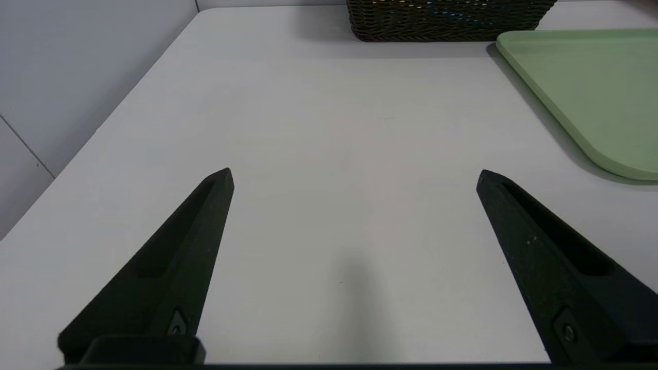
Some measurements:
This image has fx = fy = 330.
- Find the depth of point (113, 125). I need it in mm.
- Looks like 318 mm.
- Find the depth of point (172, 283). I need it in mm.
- About 73 mm from the camera.
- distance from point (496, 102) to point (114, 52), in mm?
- About 410 mm, straight-line.
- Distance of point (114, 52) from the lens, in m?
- Somewhere near 0.362 m.
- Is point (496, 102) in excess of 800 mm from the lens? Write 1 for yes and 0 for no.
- 0
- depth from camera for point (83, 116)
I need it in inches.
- Looks like 12.5 in.
